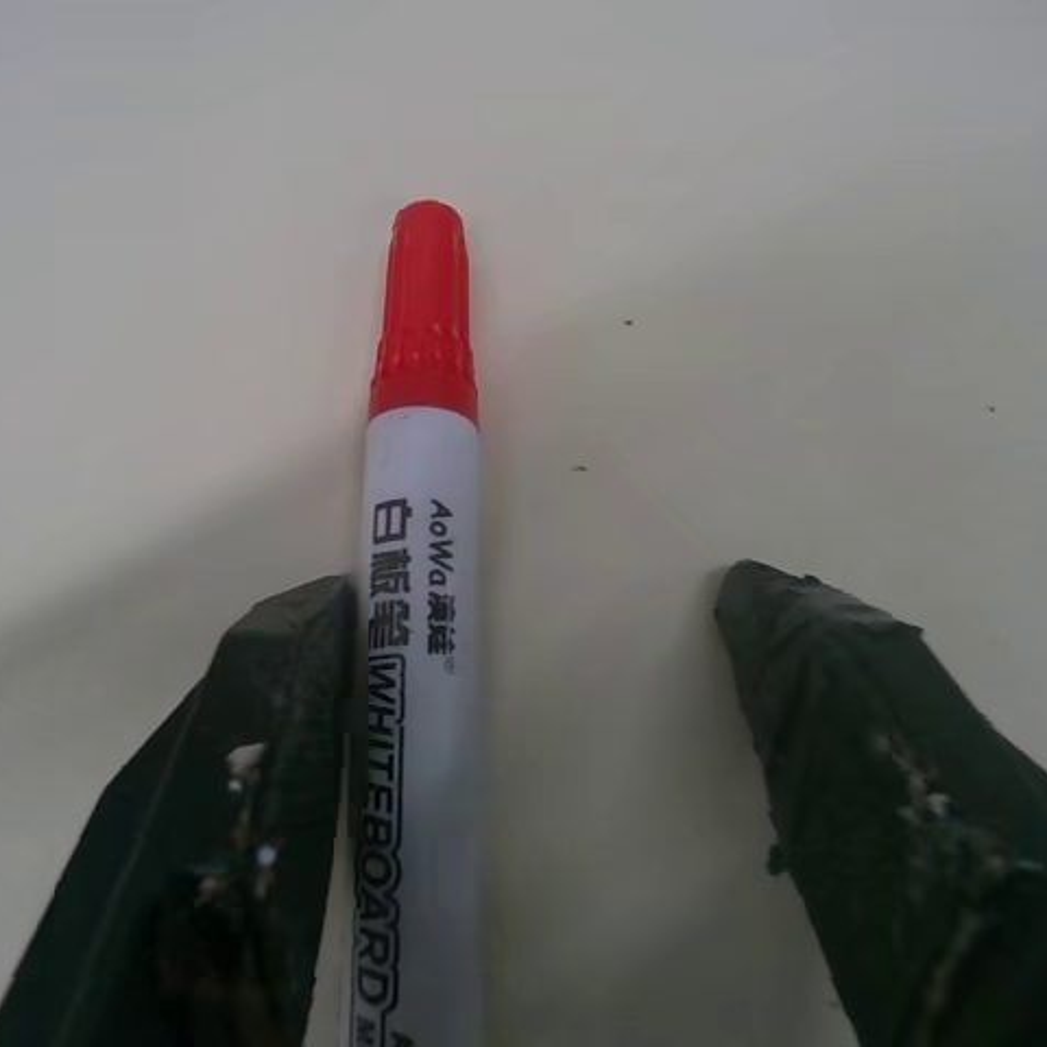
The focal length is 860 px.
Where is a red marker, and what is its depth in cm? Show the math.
Location: (413, 653)
Edges: (363, 623), (478, 623)
Span in pixels = 478 - 363 = 115 px
Physical span: about 1.3 cm
Distance from the camera = focal length * physical span / span in pixels = 860 * 1.3 / 115 = 9.7 cm
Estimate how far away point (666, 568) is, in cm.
10.9
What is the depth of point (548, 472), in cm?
11.5
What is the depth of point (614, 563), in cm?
11.0
